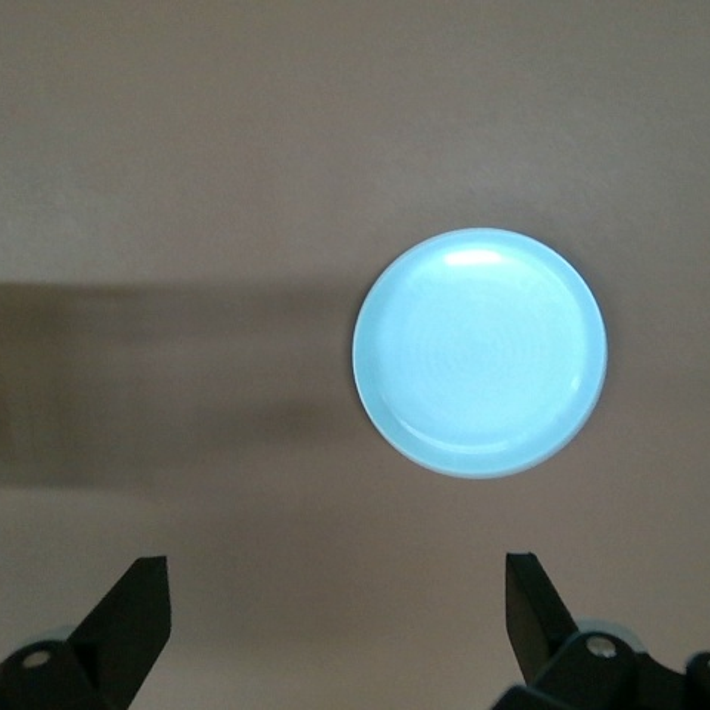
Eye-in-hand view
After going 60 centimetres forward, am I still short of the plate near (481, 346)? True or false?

False.

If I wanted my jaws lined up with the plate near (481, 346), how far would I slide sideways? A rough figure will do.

9 centimetres right.

